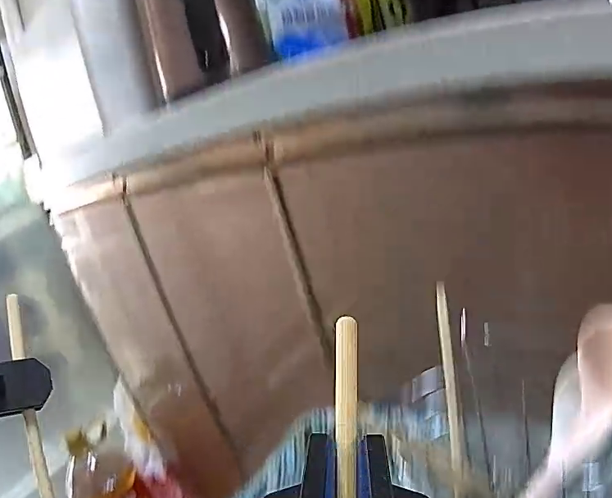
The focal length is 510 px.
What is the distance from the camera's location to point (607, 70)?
25.1 centimetres

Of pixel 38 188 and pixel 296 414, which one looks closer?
pixel 296 414

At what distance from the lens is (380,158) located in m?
0.382

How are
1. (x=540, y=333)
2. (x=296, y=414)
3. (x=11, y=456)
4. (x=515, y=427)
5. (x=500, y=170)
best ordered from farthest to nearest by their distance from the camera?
(x=11, y=456), (x=296, y=414), (x=540, y=333), (x=500, y=170), (x=515, y=427)

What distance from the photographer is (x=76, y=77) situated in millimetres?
578

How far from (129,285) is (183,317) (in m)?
0.115

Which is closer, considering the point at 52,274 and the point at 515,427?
the point at 515,427

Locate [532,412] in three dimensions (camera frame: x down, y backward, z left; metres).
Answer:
(0.099, -0.281, -0.142)

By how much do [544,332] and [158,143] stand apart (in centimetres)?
42.1

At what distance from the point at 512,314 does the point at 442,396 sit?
10.9 cm

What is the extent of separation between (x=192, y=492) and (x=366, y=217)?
82.1cm

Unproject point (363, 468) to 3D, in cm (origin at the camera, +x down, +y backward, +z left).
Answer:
(4.7, -10.0, -1.2)

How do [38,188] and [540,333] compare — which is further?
[38,188]

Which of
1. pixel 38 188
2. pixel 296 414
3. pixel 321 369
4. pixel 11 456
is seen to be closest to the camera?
pixel 321 369

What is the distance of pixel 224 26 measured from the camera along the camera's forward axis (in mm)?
508

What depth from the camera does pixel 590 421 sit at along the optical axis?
0.213m

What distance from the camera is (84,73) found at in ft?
1.853

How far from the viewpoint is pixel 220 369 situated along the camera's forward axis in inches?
25.76

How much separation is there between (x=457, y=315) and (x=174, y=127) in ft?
1.081

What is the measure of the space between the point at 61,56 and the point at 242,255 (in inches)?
14.82

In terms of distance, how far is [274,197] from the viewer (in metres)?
0.464

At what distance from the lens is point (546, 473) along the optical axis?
224mm

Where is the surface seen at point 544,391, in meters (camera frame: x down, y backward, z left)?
(0.089, -0.289, -0.153)
